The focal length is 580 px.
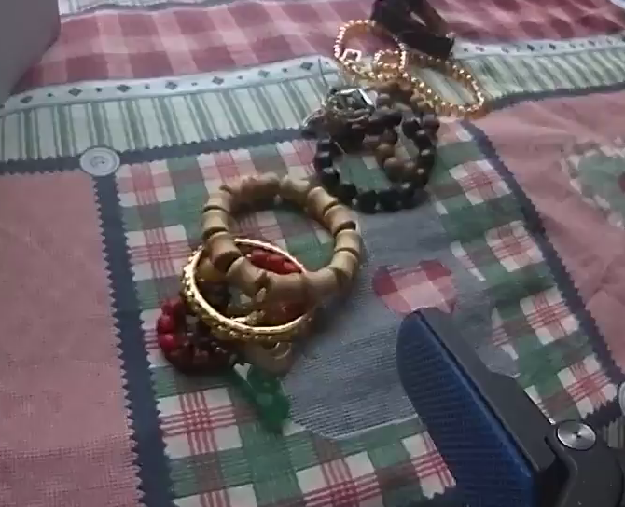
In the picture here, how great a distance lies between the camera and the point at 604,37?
53.1 cm

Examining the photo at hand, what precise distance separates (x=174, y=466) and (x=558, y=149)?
0.330 meters

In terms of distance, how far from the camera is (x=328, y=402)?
0.254 metres

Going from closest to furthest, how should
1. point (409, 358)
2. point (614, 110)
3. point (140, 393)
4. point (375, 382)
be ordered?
point (409, 358), point (140, 393), point (375, 382), point (614, 110)

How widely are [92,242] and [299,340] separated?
0.118 m

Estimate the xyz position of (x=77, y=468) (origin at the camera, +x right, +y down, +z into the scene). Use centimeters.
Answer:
(-8.9, 9.2, 21.2)

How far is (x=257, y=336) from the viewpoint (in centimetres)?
25.6

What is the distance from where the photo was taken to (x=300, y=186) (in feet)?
1.053

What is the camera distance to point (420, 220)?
13.10 inches

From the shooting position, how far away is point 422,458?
0.801ft

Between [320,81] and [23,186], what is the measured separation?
0.702 feet

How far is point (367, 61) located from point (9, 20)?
0.849 ft

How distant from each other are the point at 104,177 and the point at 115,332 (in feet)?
0.330

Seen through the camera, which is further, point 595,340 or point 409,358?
point 595,340

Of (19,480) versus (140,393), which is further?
(140,393)

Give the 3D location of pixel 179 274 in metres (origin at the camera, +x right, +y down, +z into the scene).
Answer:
(-0.066, 0.011, 0.286)

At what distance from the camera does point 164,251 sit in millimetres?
292

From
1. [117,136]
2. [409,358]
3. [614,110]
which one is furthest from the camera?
[614,110]

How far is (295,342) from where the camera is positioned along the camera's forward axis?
27.2 centimetres

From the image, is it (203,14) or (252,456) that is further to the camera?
(203,14)

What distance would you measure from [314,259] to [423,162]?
95mm

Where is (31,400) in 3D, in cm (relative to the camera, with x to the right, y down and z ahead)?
(-11.8, 6.9, 22.7)

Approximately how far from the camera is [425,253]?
32.2cm
